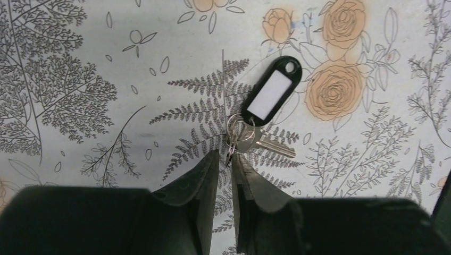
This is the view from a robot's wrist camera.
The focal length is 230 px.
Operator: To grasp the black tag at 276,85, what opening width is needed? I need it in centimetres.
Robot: About 2.2 centimetres
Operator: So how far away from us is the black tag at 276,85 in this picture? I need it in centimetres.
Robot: About 14.1 centimetres
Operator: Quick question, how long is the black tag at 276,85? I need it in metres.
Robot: About 0.049 metres
